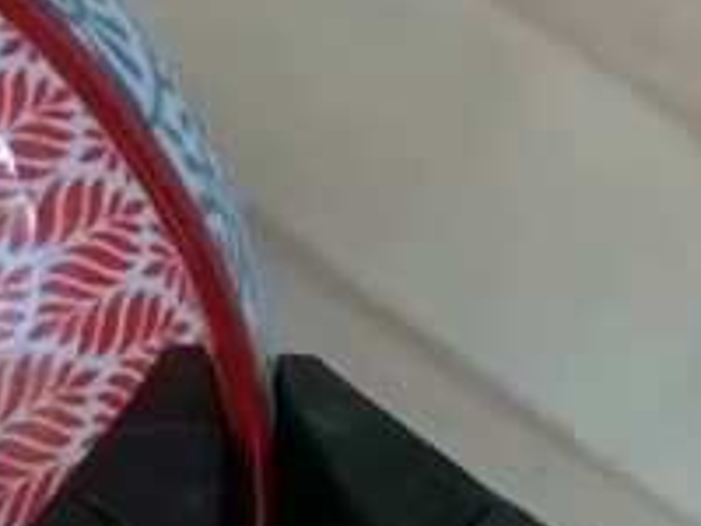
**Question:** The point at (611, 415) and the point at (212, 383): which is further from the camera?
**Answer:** the point at (611, 415)

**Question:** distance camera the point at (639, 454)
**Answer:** approx. 179 mm

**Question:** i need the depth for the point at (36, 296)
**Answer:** approx. 113 mm

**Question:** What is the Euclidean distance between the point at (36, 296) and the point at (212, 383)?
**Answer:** approx. 27 mm

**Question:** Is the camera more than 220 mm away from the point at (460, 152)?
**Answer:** no

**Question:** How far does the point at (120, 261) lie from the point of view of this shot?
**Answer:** approx. 111 mm

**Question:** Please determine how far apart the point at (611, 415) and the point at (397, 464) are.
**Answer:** approx. 102 mm

